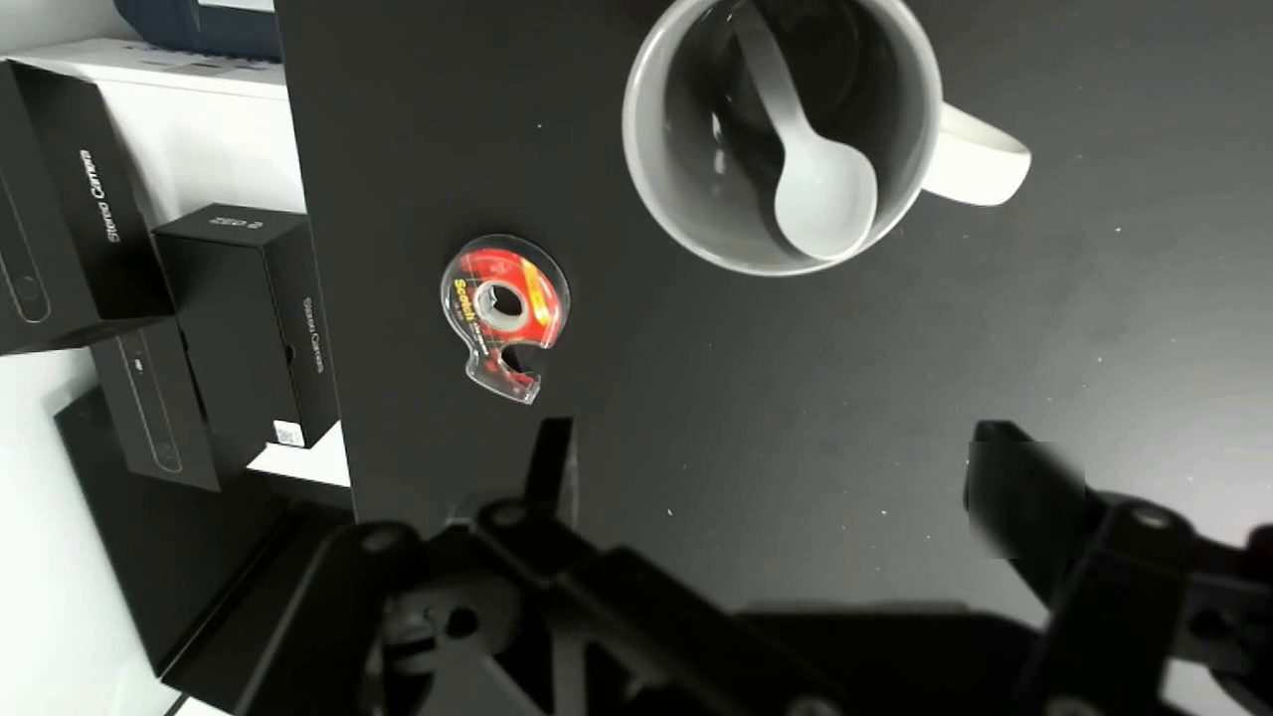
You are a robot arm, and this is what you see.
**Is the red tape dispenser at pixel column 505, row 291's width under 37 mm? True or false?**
false

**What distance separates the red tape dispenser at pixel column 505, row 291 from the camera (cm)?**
Looks like 38.7 cm.

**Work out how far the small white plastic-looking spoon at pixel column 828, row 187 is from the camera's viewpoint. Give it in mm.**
205 mm, roughly.

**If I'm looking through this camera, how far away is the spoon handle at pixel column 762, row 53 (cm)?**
Somewhere near 20.4 cm.

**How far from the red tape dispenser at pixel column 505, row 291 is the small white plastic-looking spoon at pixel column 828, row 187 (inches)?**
Roughly 8.7 in.

